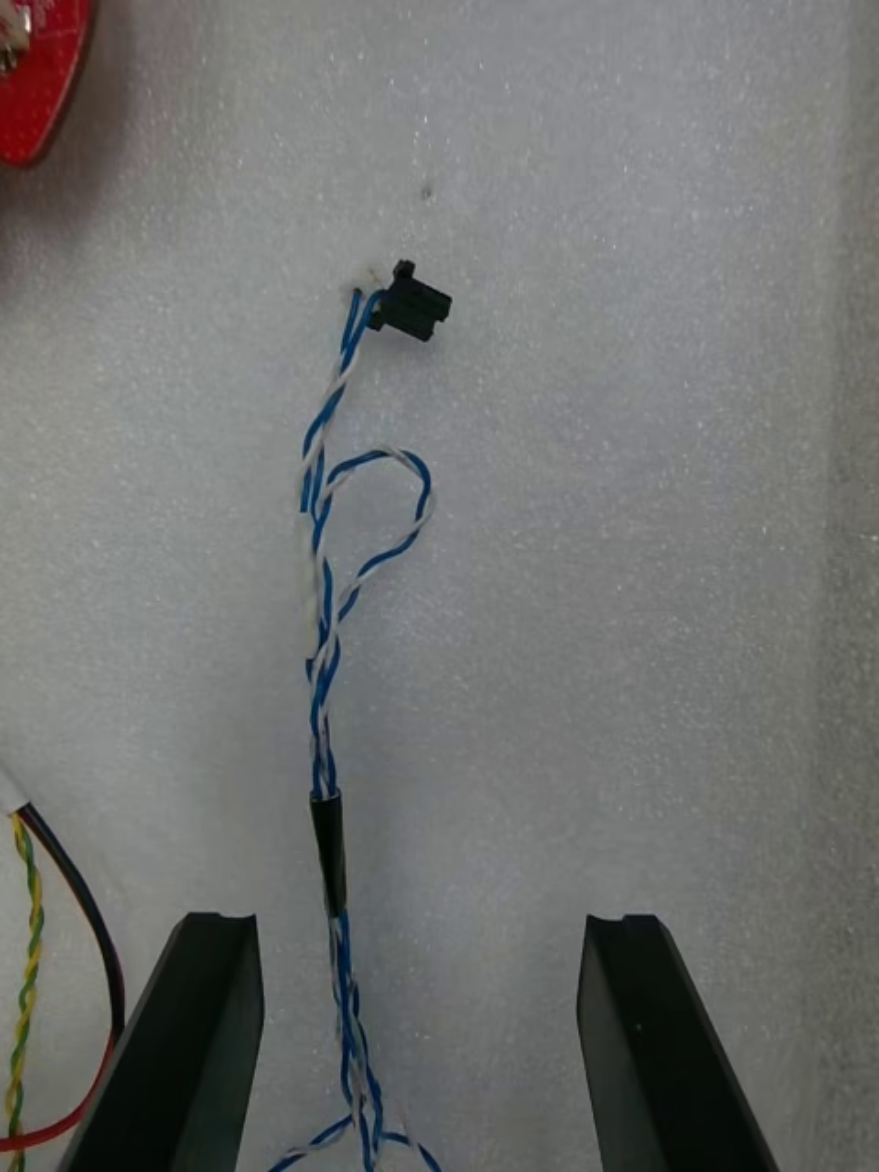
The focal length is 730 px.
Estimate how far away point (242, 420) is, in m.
0.12
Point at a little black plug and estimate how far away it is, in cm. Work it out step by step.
Pixel: (412, 306)
Endpoints: (384, 291), (440, 321)
Size in pixels = sqrt((440 - 384)^2 + (321 - 291)^2) = 64 px
Actual size ≈ 1.0 cm
Depth = focal length * actual size / size in pixels = 730 * 1.0 / 64 = 11.4 cm
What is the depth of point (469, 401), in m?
0.12
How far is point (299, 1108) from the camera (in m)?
0.13
